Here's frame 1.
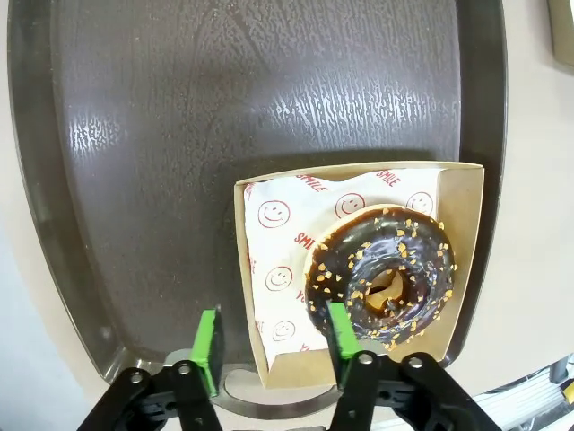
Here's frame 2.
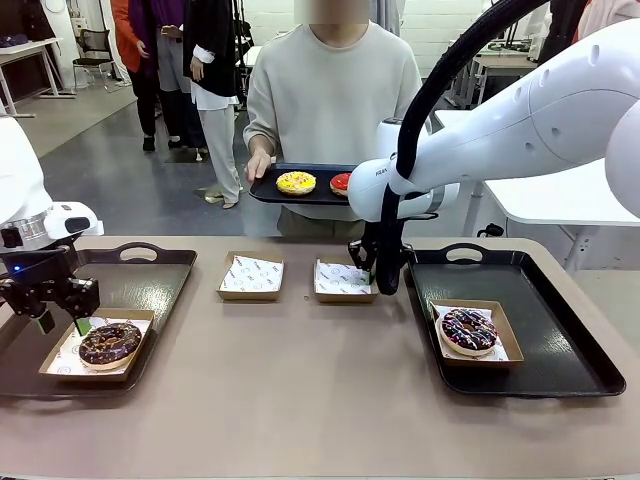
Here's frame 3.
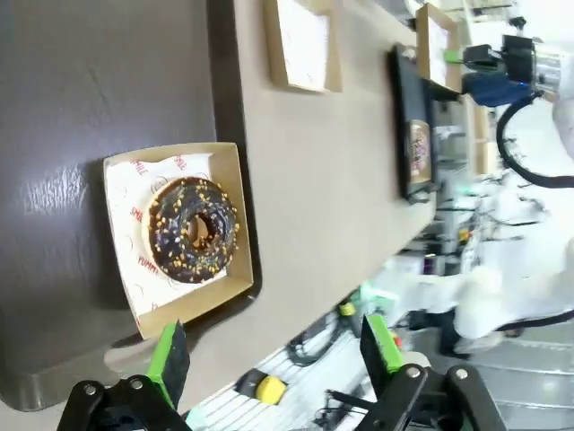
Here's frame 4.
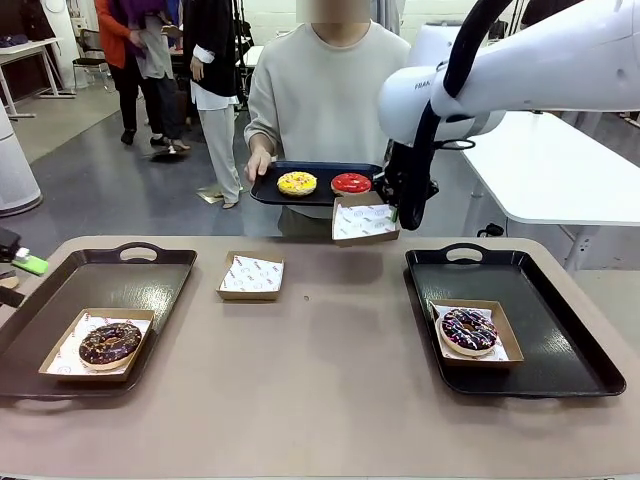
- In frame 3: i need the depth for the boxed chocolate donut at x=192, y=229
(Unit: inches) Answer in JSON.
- {"value_in": 11.0}
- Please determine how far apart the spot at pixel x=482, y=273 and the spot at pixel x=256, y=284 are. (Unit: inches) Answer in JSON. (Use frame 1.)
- {"value_in": 5.9}
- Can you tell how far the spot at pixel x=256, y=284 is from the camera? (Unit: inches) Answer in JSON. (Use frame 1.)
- {"value_in": 7.4}
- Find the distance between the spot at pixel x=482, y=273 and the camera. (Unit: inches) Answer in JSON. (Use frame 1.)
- {"value_in": 7.4}
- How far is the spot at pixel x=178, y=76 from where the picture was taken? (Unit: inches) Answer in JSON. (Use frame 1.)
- {"value_in": 6.4}
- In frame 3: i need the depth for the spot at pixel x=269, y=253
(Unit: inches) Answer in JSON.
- {"value_in": 16.0}
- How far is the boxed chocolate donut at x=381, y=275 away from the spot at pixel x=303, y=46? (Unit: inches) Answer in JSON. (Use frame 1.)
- {"value_in": 5.4}
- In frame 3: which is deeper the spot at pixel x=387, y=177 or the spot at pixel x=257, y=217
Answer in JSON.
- {"value": "spot at pixel x=387, y=177"}
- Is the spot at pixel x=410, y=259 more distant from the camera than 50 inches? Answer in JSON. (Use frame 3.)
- {"value": true}
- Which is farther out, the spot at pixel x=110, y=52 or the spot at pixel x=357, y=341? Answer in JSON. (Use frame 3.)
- {"value": "spot at pixel x=357, y=341"}
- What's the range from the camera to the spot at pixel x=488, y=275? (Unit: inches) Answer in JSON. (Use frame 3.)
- {"value_in": 30.7}
